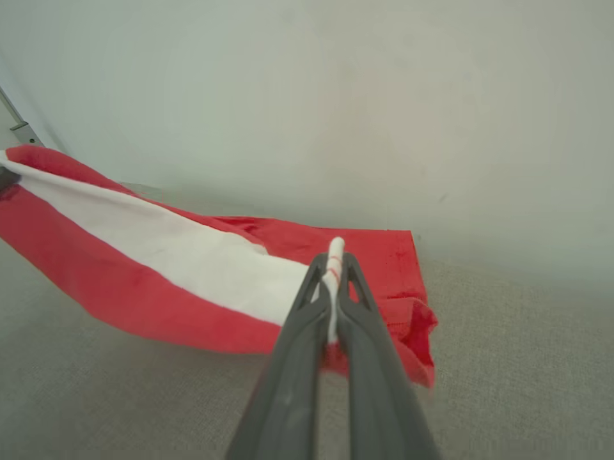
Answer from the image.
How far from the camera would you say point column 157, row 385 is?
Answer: 25.6 cm.
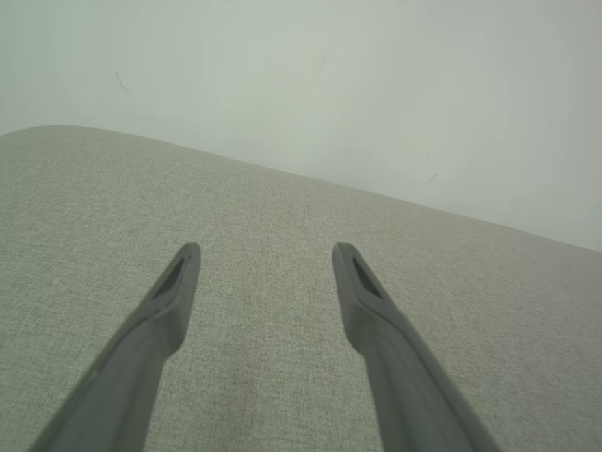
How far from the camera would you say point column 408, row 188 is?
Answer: 64.0 cm.
